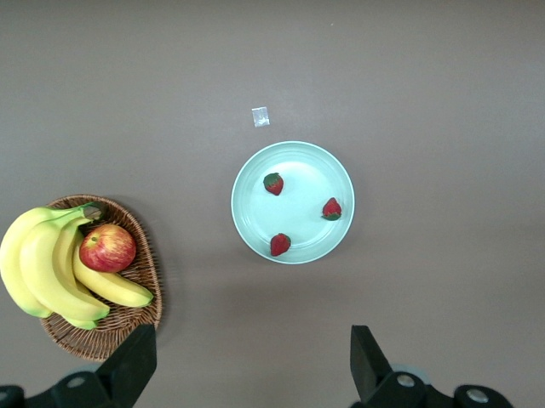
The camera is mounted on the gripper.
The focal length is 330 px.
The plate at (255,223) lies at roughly 54.5 cm from the camera.
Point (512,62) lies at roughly 53.0 cm from the camera.
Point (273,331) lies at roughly 57.3 cm from the camera.
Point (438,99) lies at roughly 53.6 cm from the camera.
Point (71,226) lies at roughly 48.7 cm from the camera.
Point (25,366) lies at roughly 57.8 cm from the camera.
